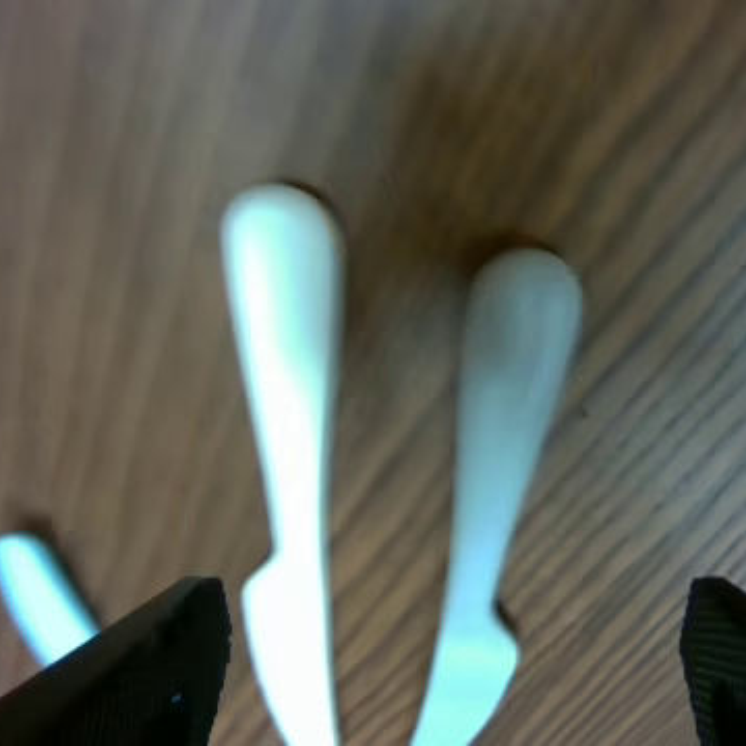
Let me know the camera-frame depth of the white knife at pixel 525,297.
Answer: About 140 mm.
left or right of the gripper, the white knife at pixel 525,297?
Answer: Right.
